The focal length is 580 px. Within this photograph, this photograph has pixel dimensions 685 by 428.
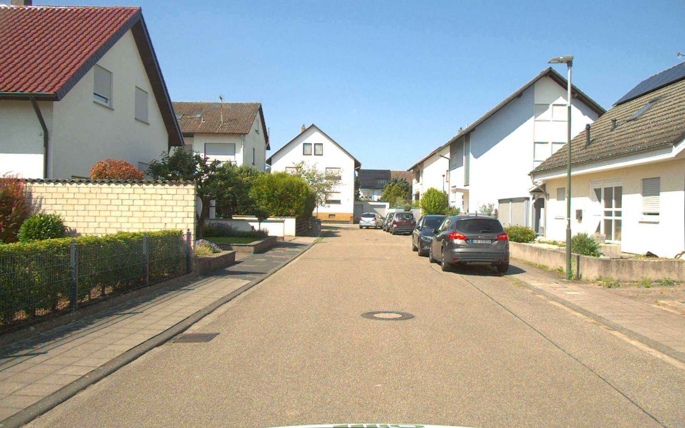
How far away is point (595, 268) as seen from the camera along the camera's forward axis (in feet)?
43.6

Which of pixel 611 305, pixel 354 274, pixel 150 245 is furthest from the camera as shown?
pixel 354 274

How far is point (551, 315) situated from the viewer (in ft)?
29.9

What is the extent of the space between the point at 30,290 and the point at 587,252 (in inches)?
548

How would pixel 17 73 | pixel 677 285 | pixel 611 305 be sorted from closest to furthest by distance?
pixel 611 305 → pixel 677 285 → pixel 17 73

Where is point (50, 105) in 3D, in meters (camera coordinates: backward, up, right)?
(-16.27, 2.84, -8.40)

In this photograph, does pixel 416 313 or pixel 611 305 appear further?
pixel 611 305

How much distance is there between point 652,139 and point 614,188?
136 inches

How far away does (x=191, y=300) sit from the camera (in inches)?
389

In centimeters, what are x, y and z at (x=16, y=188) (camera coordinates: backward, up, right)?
(-1306, 49, -750)

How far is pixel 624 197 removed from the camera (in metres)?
19.2

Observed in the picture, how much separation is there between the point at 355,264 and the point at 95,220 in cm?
726

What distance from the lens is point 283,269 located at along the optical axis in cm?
1579

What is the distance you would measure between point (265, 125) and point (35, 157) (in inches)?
1498

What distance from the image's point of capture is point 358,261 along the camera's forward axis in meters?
18.0

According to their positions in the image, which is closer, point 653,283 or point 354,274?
point 653,283

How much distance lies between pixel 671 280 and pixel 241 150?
37382mm

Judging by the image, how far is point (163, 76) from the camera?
23810 mm

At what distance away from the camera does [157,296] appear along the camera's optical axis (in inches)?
398

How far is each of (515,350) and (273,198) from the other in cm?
2913

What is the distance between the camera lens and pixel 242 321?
8.31 meters

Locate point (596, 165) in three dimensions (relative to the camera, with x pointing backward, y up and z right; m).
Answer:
(-20.12, 1.49, 8.68)

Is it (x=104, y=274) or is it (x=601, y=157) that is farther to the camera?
(x=601, y=157)
